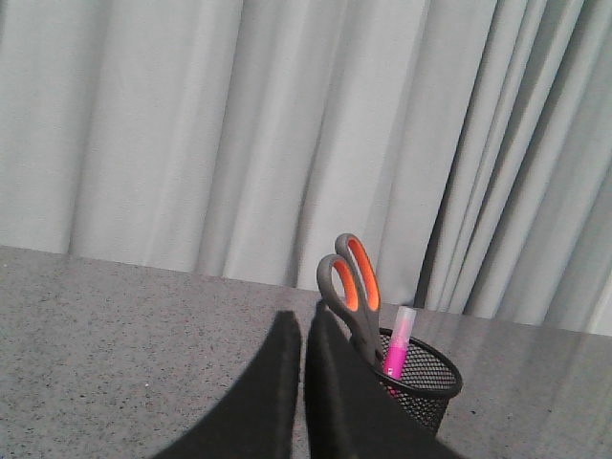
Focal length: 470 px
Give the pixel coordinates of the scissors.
(346, 288)

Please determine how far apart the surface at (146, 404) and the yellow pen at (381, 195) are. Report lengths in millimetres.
I can't spot any yellow pen.

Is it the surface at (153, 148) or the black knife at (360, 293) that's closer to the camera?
I don't see the black knife anywhere in the frame.

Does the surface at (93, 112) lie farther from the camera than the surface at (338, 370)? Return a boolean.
true

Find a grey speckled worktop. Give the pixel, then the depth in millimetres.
(114, 325), 493 mm

